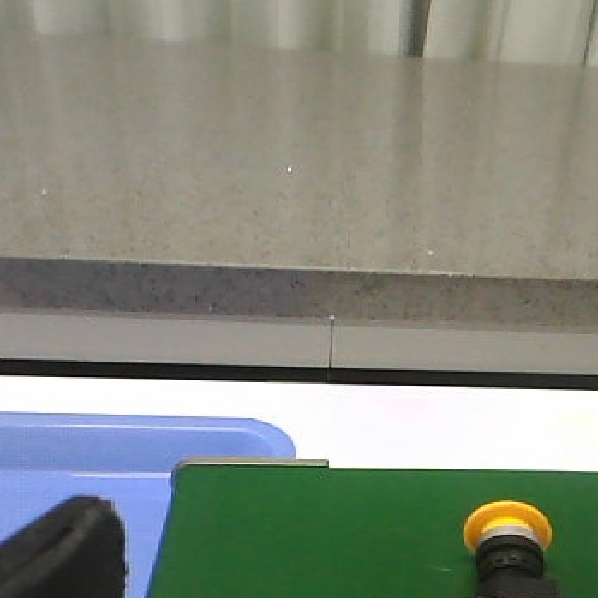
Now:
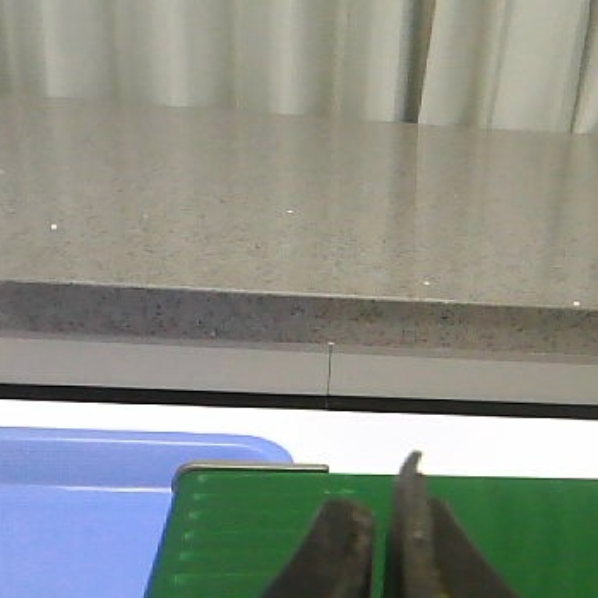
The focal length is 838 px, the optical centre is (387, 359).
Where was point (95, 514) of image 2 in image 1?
hidden
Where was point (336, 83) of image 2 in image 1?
[337, 15]
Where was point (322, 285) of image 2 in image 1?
[322, 256]
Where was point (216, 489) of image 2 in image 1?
[216, 489]
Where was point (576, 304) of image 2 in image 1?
[585, 274]
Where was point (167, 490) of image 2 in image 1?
[165, 481]
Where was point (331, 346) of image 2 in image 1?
[332, 320]
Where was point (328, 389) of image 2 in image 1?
[329, 362]
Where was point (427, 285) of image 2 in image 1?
[431, 254]
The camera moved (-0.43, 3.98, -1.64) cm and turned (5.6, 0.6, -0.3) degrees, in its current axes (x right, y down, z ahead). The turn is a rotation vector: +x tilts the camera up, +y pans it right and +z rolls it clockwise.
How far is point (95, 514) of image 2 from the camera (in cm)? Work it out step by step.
In image 1: hidden, so can't triangulate
Estimated depth ≈ 50.2 cm
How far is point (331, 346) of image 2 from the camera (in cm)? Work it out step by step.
In image 1: (332, 320)
Lens distortion: small
With the camera's turn undone = (332, 320) rotated by (-5.6, -0.6, 0.3) degrees = (323, 402)
Shift in y = 402 - 346 = 56 px
Pixels from centre = 402 - 359 = 43 px
Depth = (focal length * move down - pixels from centre * move ahead) / shift = (838 * 3.98 - 43 * (-1.64)) / 56 = (3335.24 - (-70.52)) / 56 = 3405.76 / 56 = 60.8 cm
